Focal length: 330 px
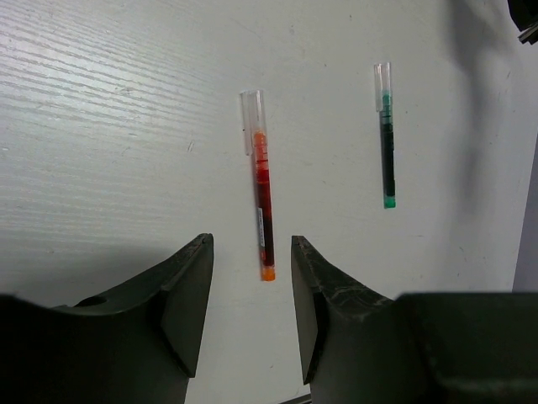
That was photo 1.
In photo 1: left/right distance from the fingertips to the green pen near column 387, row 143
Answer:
12.6 cm to the right.
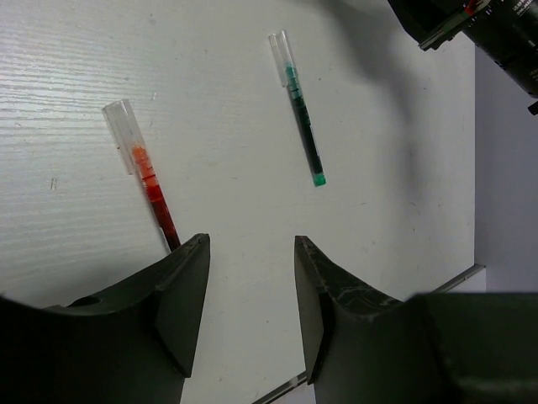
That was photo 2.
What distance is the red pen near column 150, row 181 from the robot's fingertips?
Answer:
9.7 cm.
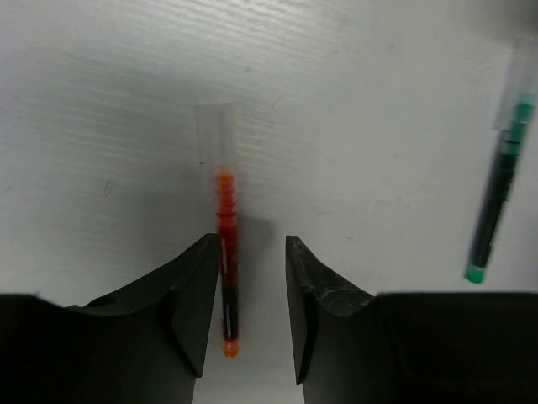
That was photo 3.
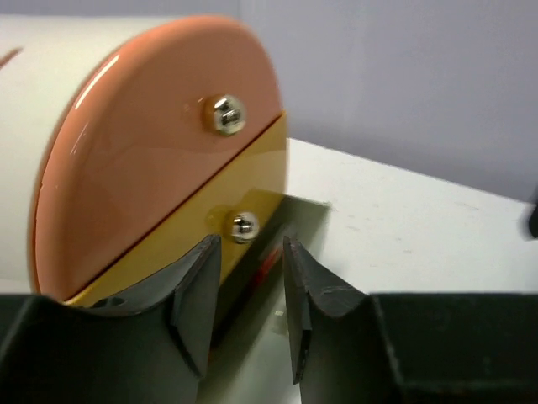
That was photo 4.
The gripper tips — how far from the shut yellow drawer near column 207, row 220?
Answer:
5.3 cm.
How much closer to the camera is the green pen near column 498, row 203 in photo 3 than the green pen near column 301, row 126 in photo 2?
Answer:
11.9 cm.
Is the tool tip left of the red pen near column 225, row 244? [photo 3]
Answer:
No.
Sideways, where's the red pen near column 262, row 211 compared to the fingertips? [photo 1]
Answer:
0.5 cm to the right.
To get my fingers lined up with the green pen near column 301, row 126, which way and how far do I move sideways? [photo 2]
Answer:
4.0 cm to the right.
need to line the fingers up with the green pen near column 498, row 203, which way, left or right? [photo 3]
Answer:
Right.
